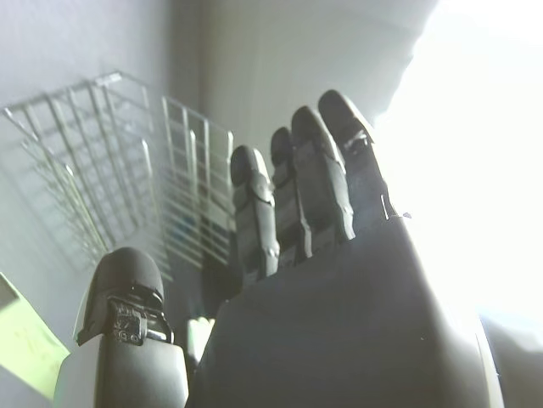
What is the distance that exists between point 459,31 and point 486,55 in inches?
1.59

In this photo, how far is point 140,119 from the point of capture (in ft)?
1.097

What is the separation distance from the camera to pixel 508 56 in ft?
0.952

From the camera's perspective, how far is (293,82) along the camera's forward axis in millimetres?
369

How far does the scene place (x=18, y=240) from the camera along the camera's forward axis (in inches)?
10.94

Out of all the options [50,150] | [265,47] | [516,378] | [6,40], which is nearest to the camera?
[6,40]

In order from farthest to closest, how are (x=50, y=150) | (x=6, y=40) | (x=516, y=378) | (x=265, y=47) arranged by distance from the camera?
(x=516, y=378) > (x=265, y=47) > (x=50, y=150) > (x=6, y=40)

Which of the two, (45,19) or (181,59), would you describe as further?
(181,59)

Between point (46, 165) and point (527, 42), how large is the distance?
506 mm

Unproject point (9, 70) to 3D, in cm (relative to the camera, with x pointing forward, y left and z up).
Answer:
(20.5, 21.5, 10.9)

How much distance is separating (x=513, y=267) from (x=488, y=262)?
0.042 m

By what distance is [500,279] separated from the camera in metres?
0.495

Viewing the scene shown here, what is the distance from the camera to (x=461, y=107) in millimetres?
333

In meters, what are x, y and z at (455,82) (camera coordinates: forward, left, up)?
(0.319, -0.196, 0.151)

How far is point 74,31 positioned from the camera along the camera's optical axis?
0.756 ft

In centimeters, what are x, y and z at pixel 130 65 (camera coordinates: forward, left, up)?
(29.1, 16.7, 15.5)

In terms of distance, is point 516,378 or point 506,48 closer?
point 506,48

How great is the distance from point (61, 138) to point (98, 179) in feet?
0.226

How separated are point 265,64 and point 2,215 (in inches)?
13.03

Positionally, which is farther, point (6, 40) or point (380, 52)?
point (380, 52)

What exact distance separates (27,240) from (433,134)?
494mm

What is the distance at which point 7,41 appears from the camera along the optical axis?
195 mm

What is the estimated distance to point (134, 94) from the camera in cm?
31.1
